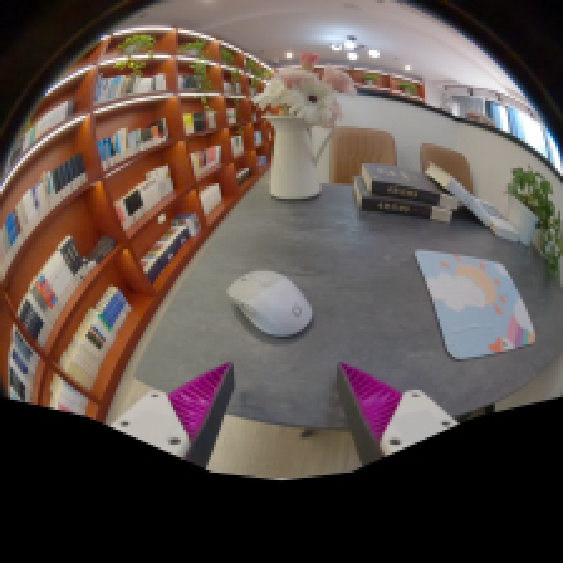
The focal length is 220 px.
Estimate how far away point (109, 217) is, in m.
0.857
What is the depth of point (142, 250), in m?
1.408
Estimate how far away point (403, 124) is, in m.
0.977
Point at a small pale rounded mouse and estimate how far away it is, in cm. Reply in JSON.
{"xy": [270, 302], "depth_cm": 22.4}
